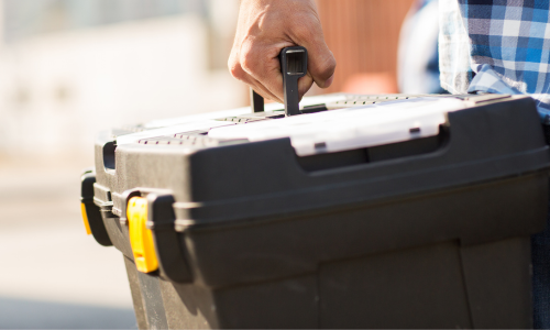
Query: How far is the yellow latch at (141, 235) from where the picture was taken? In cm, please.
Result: From where the picture was taken, the yellow latch at (141, 235) is about 82.5 centimeters away.
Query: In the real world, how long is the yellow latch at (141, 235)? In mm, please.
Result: At full length, the yellow latch at (141, 235) measures close to 62 millimeters.
